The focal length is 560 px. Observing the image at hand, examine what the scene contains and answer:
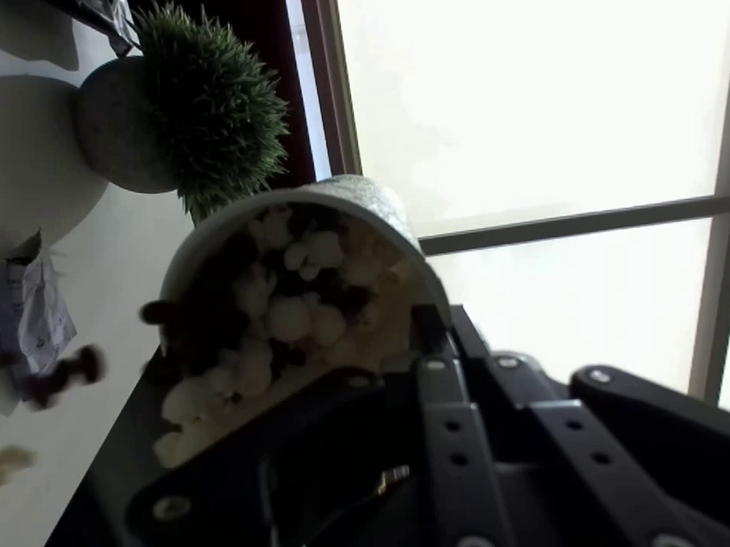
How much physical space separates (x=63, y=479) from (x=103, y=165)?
191 millimetres

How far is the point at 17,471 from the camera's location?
26.1 centimetres

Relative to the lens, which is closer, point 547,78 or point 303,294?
point 303,294

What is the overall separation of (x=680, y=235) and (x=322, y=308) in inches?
60.67

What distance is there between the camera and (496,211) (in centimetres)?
142.7

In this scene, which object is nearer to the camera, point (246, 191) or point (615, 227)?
point (246, 191)

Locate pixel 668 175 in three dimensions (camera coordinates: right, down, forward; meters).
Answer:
(0.733, -0.239, 1.390)

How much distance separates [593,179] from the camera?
4.570 ft

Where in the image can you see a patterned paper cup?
[376, 195]

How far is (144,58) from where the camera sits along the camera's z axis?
338 millimetres

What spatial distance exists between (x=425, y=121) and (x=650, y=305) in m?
0.83

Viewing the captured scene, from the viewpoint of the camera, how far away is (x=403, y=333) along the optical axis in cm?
17.5

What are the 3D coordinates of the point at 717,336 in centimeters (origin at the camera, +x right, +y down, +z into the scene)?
(98.1, 17.8, 160.1)

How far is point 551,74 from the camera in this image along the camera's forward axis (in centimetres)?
126.1

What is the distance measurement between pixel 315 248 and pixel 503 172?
4.175 ft

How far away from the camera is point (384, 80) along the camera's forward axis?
1.25 metres

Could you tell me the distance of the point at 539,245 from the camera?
1.48 m

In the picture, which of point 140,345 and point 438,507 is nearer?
point 438,507
